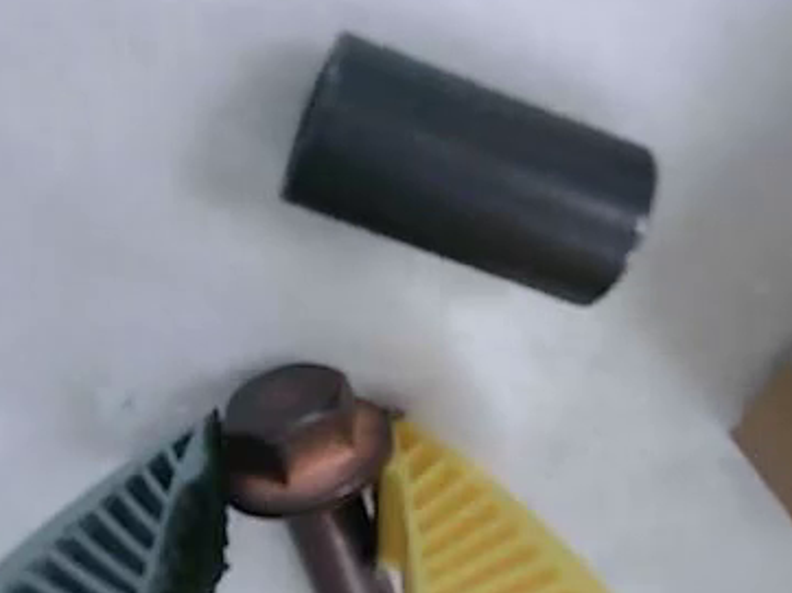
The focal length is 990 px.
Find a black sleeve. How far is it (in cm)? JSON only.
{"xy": [469, 165], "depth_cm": 9.7}
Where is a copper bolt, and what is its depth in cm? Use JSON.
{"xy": [305, 438], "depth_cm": 11.1}
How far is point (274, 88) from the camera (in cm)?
10.7
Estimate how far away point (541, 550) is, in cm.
10.1
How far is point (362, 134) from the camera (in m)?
0.096
